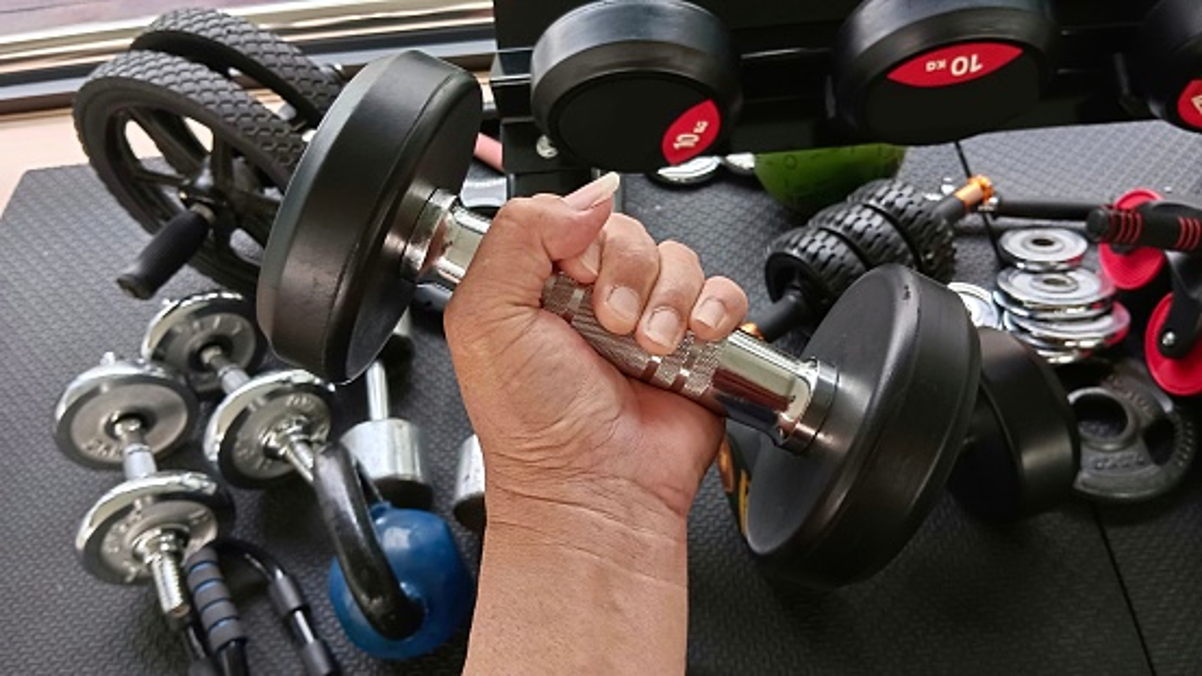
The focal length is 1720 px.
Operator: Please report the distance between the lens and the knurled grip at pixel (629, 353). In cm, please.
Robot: 72.0 cm from the camera.
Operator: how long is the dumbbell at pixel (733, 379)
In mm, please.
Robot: Estimated 291 mm.
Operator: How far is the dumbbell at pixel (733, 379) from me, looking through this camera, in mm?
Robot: It's about 726 mm away.
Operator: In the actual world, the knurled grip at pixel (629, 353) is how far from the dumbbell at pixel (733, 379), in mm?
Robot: About 46 mm apart.
